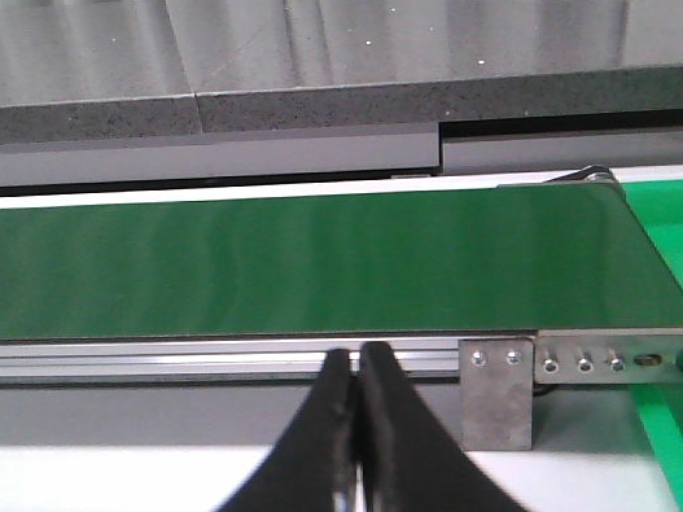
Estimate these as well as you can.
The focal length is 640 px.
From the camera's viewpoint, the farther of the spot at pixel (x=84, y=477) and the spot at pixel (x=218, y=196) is the spot at pixel (x=218, y=196).
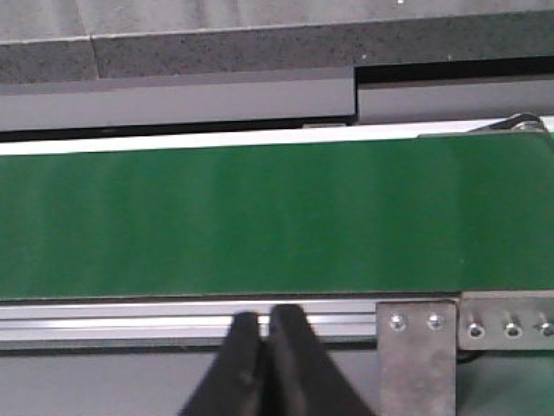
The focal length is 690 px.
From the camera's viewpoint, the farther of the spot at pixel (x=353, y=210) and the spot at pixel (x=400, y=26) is the spot at pixel (x=400, y=26).
